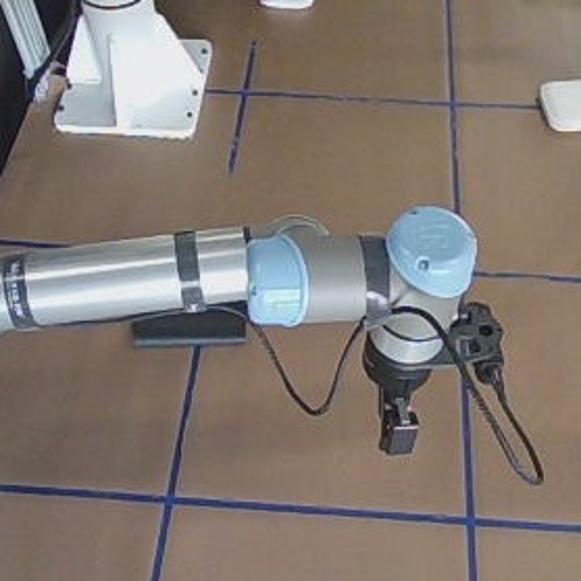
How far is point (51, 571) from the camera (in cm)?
97.2
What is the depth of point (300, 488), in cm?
103.1
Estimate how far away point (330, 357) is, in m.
1.149
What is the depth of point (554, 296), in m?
1.215
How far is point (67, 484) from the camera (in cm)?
103.6
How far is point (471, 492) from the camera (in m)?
1.029
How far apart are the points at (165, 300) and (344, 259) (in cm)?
21.3
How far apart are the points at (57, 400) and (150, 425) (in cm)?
14.6
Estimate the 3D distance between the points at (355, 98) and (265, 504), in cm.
80.6
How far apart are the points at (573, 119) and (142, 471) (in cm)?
97.4
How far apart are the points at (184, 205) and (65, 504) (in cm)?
53.2
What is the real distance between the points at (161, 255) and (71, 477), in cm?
45.1
